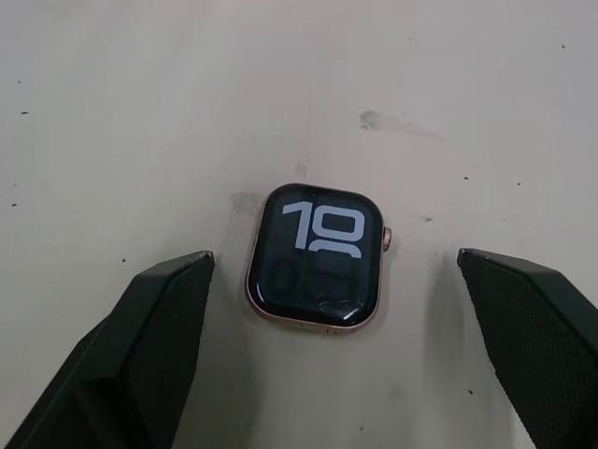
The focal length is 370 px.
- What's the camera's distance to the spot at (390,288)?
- I'd say 10.3 cm.
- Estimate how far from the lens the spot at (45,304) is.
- Depth: 9.5 cm.
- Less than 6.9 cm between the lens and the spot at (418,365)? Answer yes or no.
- no
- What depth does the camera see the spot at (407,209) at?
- 11.5 cm from the camera.
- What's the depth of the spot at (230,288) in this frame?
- I'd estimate 10.1 cm.
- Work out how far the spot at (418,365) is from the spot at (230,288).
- Looks like 5.3 cm.
